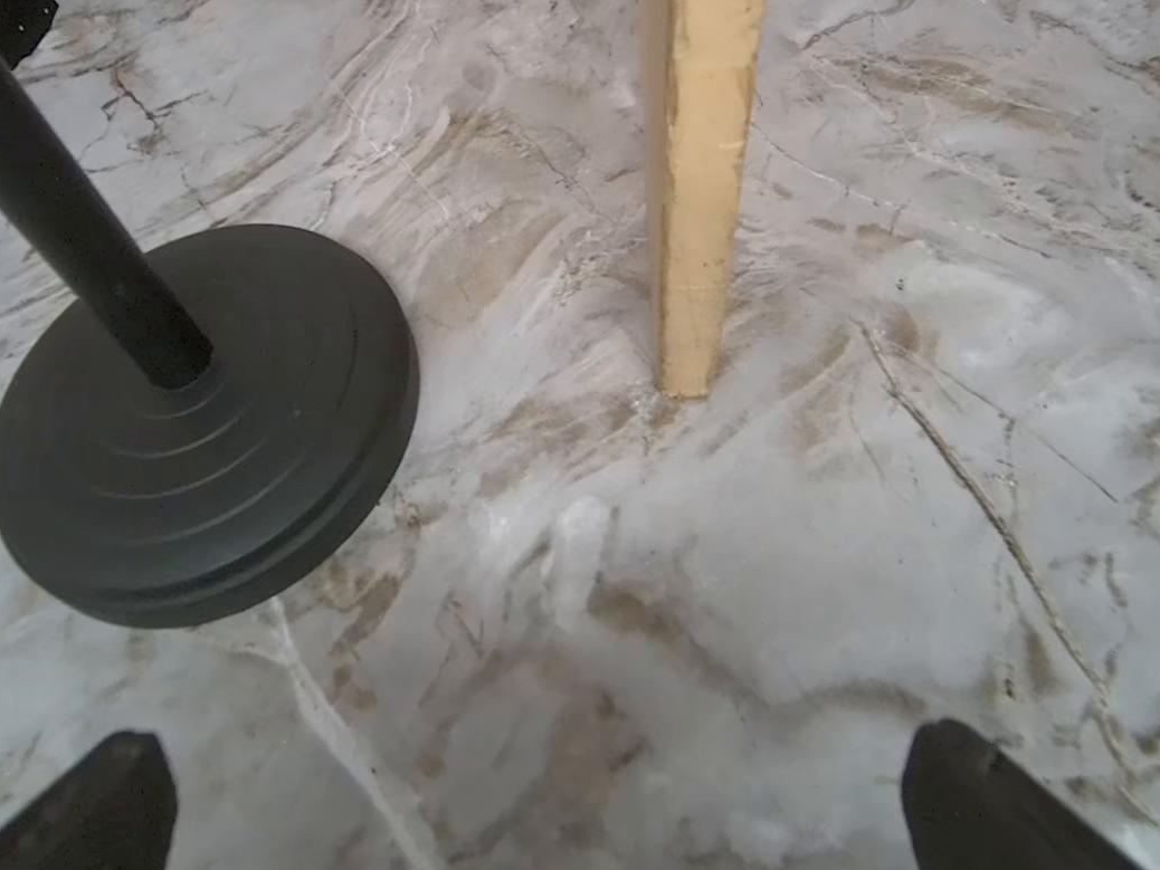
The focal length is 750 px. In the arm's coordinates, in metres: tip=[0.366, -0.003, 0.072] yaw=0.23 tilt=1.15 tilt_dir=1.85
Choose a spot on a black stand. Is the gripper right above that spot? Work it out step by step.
Black stand: at (193, 458)
Going straight down, the gripper lands at: (576, 844)
Error right in the image ≈ -0.089 m
Error up in the image ≈ 0.073 m
Image right, in the arm's axes = (cos(yaw), sin(yaw)) = (cos(0.23), sin(0.23)) = (0.974, 0.228)
Image up, in the arm's axes = (-sin(yaw), cos(yaw)) = (-0.228, 0.974)
Move = error right × image right + error up × image up = -0.089 × (0.974, 0.228) + 0.073 × (-0.228, 0.974) = (-0.103, 0.051) m
Target = tip + move = (0.366, -0.003) + (-0.103, 0.051) = (0.263, 0.048) m
Distance to move = √((-0.103)² + 0.051²) = 0.115 m
Lined up (within 0.02 m)? 0.115 ≥ 0.02, so no
